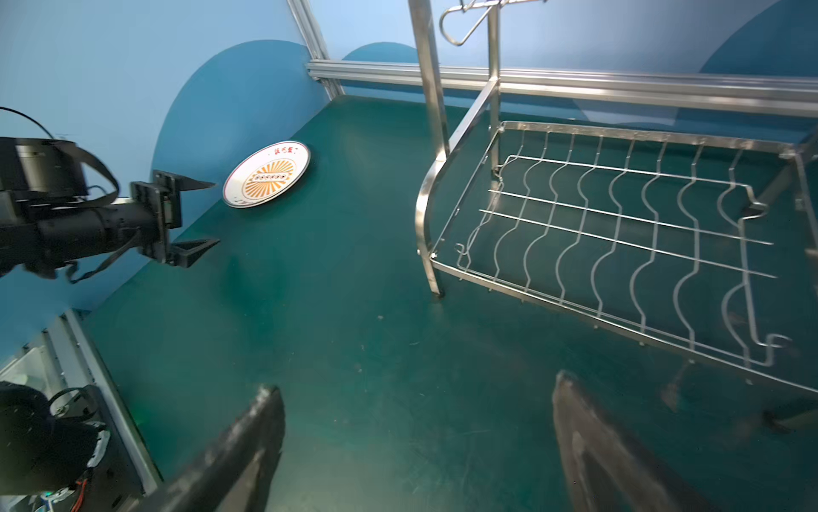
Question: Project the fingertip-to-steel dish rack at (614, 216) vector onto the approach axis: how long is it? Tell me briefly.
Answer: Around 28.6 centimeters forward.

Question: To center the gripper on the steel dish rack at (614, 216), go left or right? Tell me briefly.
Answer: Easy: right.

